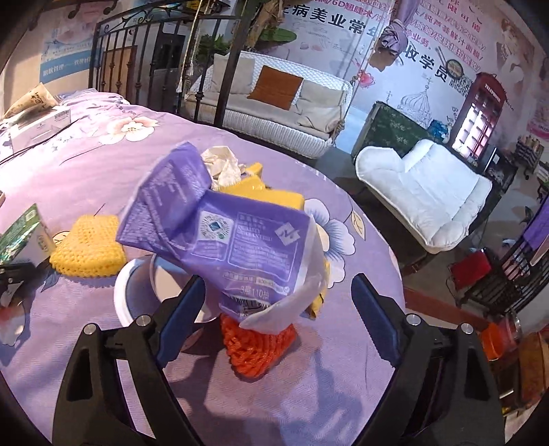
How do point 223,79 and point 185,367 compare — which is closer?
point 185,367

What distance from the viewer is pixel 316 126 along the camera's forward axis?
47.70 inches

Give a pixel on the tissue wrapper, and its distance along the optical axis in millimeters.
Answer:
(220, 220), 141 millimeters

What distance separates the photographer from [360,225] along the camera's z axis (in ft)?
1.081

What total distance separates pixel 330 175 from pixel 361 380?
61.96 inches

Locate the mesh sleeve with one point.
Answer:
[257, 347]

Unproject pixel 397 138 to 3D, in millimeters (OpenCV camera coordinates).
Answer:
(1131, -794, 1666)

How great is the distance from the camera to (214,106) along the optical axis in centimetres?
121.7

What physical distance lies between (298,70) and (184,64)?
109.6 centimetres

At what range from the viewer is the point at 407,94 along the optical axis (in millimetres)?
1687

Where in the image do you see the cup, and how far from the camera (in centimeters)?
[137,292], 13.9 centimeters

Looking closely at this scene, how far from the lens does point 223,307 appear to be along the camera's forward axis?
0.123 m

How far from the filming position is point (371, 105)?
75.78 inches

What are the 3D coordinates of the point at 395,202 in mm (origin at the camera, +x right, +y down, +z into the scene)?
(599, -103, 963)

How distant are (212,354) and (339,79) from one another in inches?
72.41

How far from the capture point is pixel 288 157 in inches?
16.34

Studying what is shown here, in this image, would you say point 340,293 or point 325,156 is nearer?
point 340,293

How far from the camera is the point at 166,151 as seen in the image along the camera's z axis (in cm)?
34.0

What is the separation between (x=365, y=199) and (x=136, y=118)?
139.9cm

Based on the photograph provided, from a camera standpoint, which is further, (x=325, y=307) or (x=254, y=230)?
(x=325, y=307)
